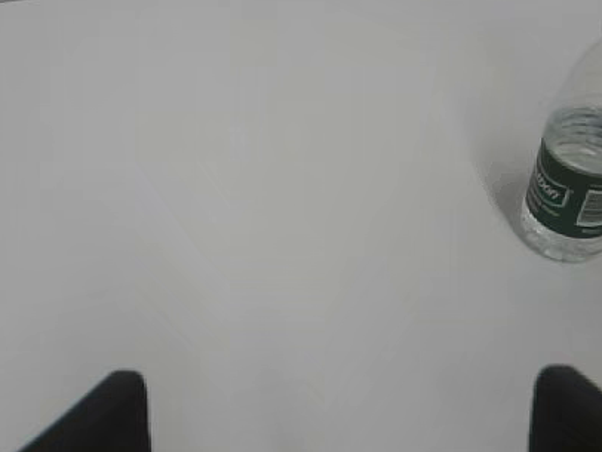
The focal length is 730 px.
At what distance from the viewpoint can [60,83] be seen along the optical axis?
607 millimetres

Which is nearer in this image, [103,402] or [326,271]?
[103,402]

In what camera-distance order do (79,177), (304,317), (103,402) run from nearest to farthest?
(103,402) → (304,317) → (79,177)

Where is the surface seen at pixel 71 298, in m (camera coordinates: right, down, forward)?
(-0.139, 0.044, 0.452)

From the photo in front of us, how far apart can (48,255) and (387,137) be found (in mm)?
250

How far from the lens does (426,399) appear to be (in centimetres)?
39.1

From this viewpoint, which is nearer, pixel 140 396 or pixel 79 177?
pixel 140 396

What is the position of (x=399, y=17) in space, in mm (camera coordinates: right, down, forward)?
(89, -189, 653)

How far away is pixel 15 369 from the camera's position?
41.9cm

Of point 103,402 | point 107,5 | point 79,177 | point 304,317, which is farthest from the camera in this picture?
point 107,5

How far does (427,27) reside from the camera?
63.9 centimetres

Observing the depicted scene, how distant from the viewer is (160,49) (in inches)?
24.93

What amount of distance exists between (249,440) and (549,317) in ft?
0.603

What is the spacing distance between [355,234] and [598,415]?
377mm

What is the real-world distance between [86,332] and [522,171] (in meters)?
0.307

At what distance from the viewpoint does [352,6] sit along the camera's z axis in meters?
0.669

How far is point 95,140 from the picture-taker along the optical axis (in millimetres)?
554

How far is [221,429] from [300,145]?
22.8 cm

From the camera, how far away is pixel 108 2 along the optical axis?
692 mm

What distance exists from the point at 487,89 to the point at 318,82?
13.5 cm

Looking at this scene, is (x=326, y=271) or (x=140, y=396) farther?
(x=326, y=271)

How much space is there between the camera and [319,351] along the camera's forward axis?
415mm

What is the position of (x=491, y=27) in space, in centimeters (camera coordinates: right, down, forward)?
(16.7, -17.4, 63.1)
